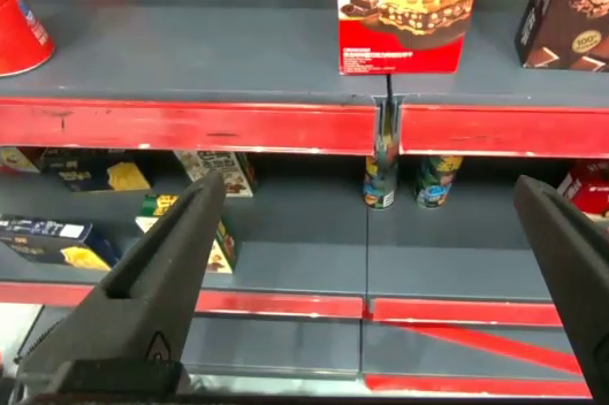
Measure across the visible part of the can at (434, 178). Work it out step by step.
Actual size ≈ 6.3 cm
Edge pixels: (418, 173), (451, 184)
Apparent size = √((451 − 418)² + (184 − 173)²) = 35 px
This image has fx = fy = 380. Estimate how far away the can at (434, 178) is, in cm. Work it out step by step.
Depth = focal length × actual size / apparent size = 380 × 6.3 / 35 = 68.4 cm
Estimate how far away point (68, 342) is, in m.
0.068
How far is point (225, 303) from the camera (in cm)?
66.8
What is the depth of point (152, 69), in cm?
32.7
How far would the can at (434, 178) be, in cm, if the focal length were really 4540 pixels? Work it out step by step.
Depth = focal length × actual size / apparent size = 4540 × 6.3 / 35 = 817.2 cm
